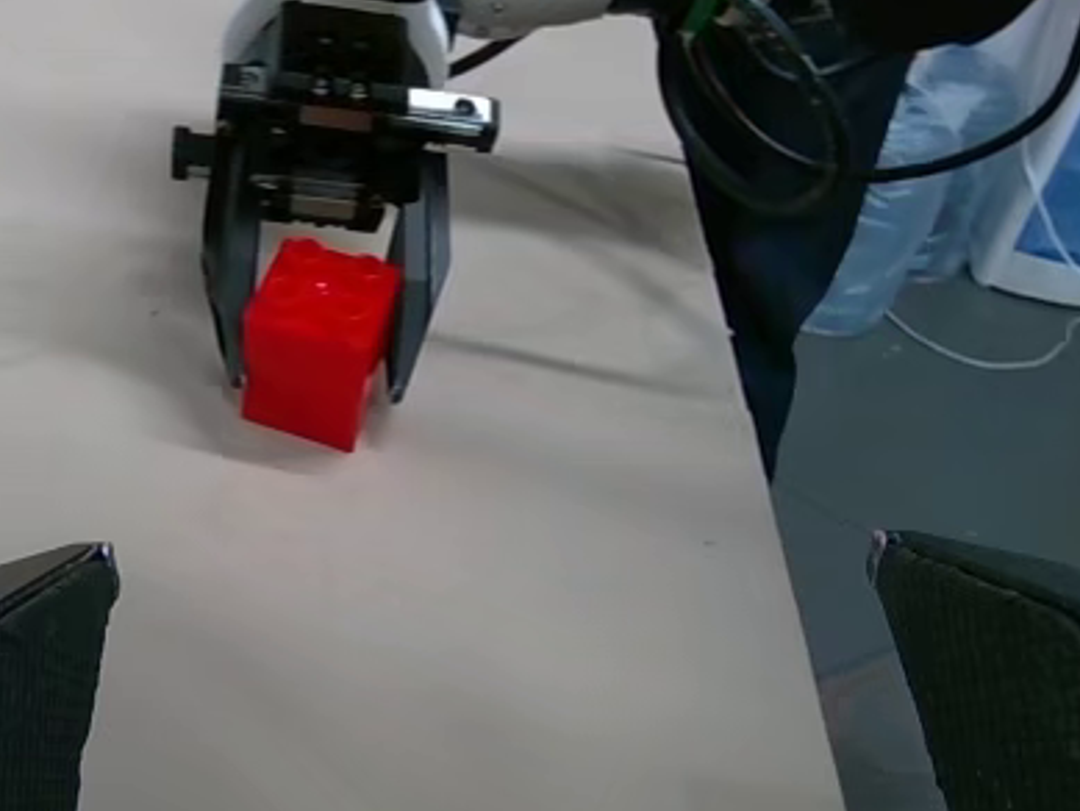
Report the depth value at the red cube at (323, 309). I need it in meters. The range from the camera to the red cube at (323, 309) is 0.267 m.
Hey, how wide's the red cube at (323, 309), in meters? A gripper closing on the red cube at (323, 309) needs an opening of about 0.033 m.
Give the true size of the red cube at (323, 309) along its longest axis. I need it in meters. The real-world length of the red cube at (323, 309) comes to approximately 0.047 m.
